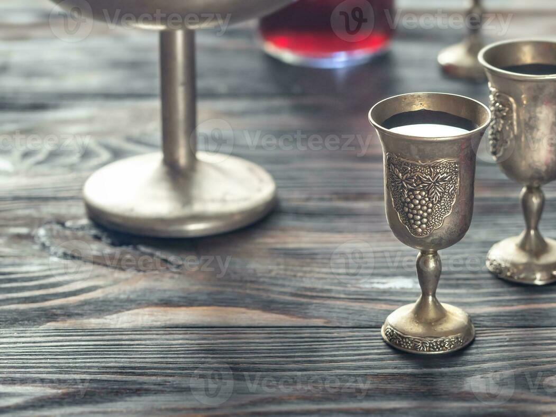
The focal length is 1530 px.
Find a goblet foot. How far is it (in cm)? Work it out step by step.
Pixel: (179, 196)
Opposite edges: (84, 197), (275, 194)
Span in the image = sqrt((275 - 84)^2 + (197 - 194)^2) = 191 px
Physical span: about 7.4 cm
Depth = focal length * physical span / span in the image = 1530 * 7.4 / 191 = 59.3 cm
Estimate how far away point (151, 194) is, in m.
0.59
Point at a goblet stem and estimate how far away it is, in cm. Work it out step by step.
Pixel: (177, 97)
Opposite edges: (177, 30), (179, 169)
Span in the image = sqrt((179 - 177)^2 + (169 - 30)^2) = 139 px
Physical span: about 5.4 cm
Depth = focal length * physical span / span in the image = 1530 * 5.4 / 139 = 59.4 cm
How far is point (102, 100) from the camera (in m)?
0.71
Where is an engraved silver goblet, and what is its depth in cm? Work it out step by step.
Pixel: (430, 211)
Opposite edges: (427, 352), (430, 93)
Span in the image = sqrt((430 - 427)^2 + (352 - 93)^2) = 259 px
Physical span: about 8.4 cm
Depth = focal length * physical span / span in the image = 1530 * 8.4 / 259 = 49.6 cm
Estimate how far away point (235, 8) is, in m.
0.56
